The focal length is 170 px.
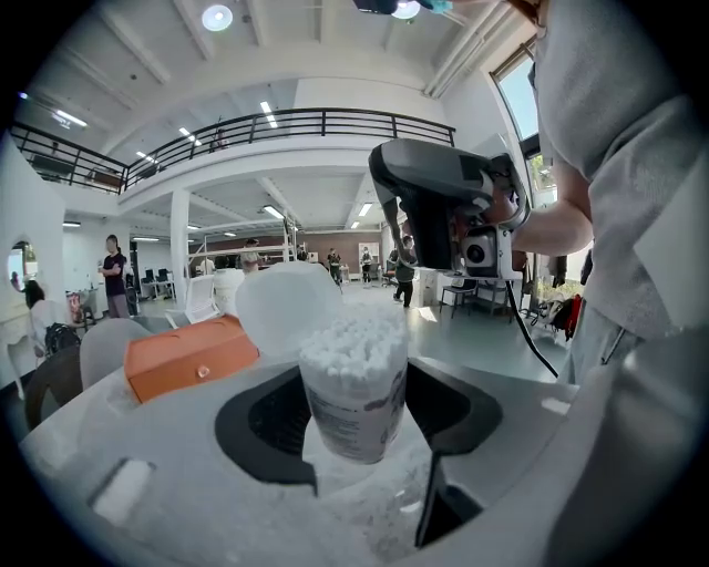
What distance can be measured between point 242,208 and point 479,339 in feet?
19.965

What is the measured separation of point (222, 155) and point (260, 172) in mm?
755

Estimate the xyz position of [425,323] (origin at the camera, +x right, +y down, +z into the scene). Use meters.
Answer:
(0.994, 0.655, 2.258)

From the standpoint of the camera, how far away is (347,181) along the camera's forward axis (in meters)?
3.282

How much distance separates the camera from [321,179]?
3156mm

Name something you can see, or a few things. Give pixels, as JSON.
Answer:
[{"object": "orange box", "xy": [188, 357]}]

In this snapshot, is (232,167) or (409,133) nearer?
(232,167)

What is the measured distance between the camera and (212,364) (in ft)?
0.696

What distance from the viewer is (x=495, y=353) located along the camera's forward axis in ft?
4.255

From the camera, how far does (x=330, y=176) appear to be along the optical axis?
304.8cm

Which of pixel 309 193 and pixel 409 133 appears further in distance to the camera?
pixel 309 193

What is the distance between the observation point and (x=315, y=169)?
229.6 centimetres

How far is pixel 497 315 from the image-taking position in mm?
2151

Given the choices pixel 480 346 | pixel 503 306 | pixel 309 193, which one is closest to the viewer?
pixel 480 346

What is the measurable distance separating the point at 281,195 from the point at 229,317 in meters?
4.243

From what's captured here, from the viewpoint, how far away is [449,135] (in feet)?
8.436

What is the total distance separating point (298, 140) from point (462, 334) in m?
3.528

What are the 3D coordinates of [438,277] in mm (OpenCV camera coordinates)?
(1691, -23, 3277)
